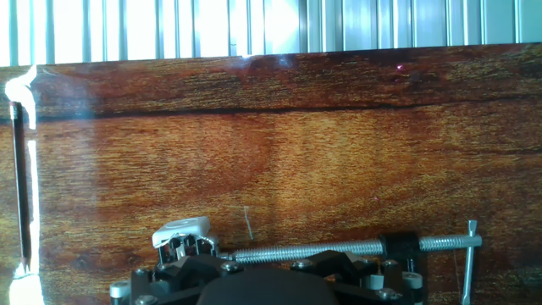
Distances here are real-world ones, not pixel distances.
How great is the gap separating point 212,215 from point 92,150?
148mm

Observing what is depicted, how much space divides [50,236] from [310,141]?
30.1 centimetres

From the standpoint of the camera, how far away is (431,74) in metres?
0.425

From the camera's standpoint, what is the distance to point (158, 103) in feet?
1.376

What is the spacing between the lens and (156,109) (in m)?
0.419

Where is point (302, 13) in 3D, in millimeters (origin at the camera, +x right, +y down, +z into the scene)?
(32, -150, 426)

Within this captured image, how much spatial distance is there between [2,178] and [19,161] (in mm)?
27

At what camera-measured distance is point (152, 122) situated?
1.375 feet

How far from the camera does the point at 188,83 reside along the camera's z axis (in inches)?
16.55

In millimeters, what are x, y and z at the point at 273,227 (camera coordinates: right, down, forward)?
(-1, 86, 419)

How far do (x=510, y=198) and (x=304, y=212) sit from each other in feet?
0.741

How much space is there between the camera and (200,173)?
0.420 metres

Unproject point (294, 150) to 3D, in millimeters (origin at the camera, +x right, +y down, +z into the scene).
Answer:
(23, 2, 422)

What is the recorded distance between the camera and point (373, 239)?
0.418 m

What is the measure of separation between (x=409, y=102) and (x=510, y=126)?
0.376 ft

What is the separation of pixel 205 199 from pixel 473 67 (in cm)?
33.1

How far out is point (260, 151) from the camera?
0.421m

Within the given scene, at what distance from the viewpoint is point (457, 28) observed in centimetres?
42.8
